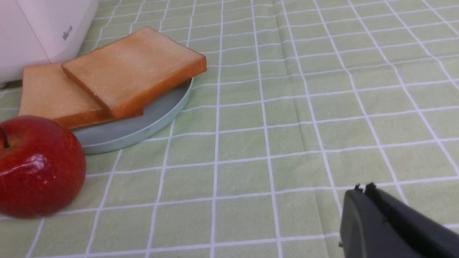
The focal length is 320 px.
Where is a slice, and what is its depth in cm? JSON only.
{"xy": [136, 68], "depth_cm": 35.2}
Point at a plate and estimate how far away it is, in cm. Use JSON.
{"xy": [105, 137], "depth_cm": 33.6}
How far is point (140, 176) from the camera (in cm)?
29.5
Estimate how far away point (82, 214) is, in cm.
27.4
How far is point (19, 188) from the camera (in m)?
0.234
